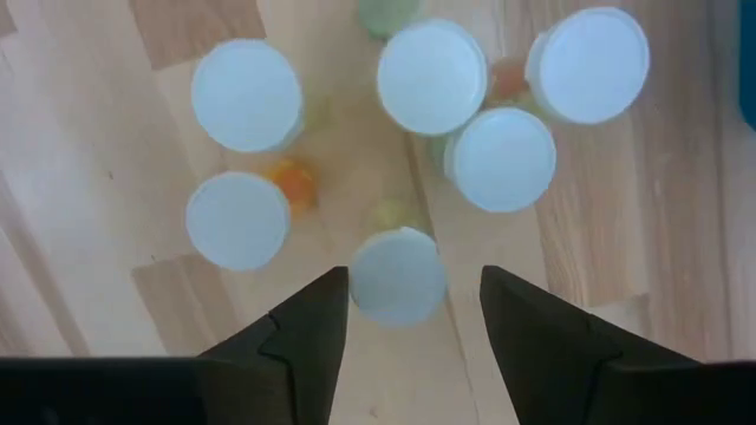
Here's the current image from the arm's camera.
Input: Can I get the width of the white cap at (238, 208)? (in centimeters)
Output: Around 2.6cm across.
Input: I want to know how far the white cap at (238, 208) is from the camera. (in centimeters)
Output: The depth is 9.8cm.
